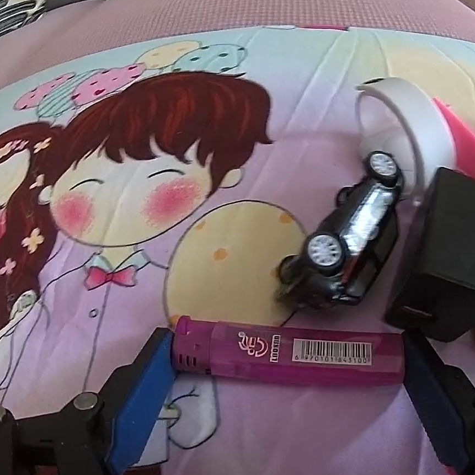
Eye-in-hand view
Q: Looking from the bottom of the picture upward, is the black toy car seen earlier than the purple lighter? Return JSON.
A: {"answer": "no"}
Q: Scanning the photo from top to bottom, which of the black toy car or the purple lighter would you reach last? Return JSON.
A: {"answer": "the purple lighter"}
